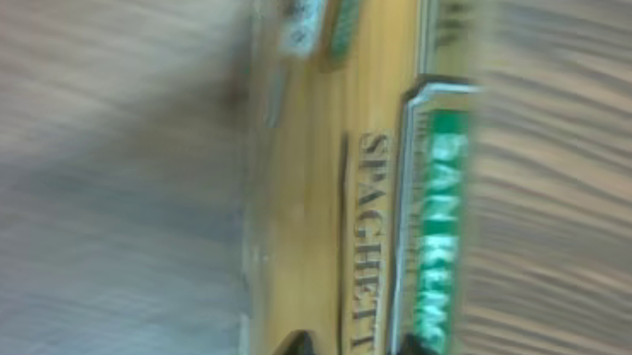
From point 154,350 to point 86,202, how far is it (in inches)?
1.97

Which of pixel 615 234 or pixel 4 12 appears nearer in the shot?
pixel 4 12

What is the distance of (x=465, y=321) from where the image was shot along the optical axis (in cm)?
18.4

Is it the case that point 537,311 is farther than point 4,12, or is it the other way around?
point 537,311

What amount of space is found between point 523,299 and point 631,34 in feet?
0.315

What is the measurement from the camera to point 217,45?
0.542 feet

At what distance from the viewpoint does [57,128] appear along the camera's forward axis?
0.165 meters

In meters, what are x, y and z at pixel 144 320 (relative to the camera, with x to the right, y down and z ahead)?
(-0.052, 0.043, 0.174)

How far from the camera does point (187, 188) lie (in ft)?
0.558

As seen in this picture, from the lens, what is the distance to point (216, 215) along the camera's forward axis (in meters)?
0.172

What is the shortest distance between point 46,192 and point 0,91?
31 millimetres

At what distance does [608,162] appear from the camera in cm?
18.1

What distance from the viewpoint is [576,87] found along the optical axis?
177mm

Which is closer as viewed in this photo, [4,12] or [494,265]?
[4,12]

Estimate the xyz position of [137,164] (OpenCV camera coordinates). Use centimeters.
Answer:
(-5.2, -0.4, 16.8)

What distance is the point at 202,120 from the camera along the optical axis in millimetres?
168

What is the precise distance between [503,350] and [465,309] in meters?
0.021

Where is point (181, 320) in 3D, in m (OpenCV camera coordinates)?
(-0.041, 0.044, 0.175)

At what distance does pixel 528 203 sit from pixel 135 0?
5.43 inches

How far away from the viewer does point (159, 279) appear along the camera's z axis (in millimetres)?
173

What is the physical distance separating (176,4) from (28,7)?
0.041 meters
